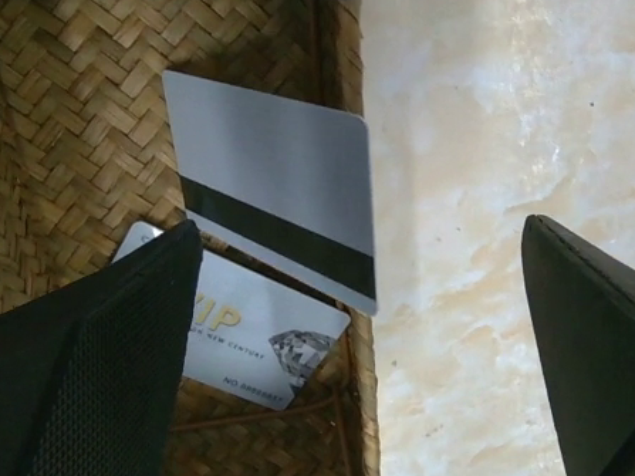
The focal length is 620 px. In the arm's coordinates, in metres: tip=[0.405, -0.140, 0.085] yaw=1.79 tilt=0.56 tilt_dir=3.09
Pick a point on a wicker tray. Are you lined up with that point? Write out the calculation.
Wicker tray: at (2, 53)
Spot straight below the gripper: (365, 231)
Gap right in the image ≈ -0.097 m
Gap up in the image ≈ 0.036 m
Image right, in the arm's axes = (cos(yaw), sin(yaw)) = (cos(1.79), sin(1.79)) = (-0.217, 0.976)
Image up, in the arm's axes = (-sin(yaw), cos(yaw)) = (-0.976, -0.217)
Move = gap right * image right + gap up * image up = -0.097 * (-0.217, 0.976) + 0.036 * (-0.976, -0.217) = (-0.014, -0.102) m
Target = tip + move = (0.405, -0.140) + (-0.014, -0.102) = (0.391, -0.242) m
Distance to move = sqrt((-0.014)^2 + (-0.102)^2) = 0.103 m
Lined up (within 0.02 m)? 0.103 >= 0.02, so no
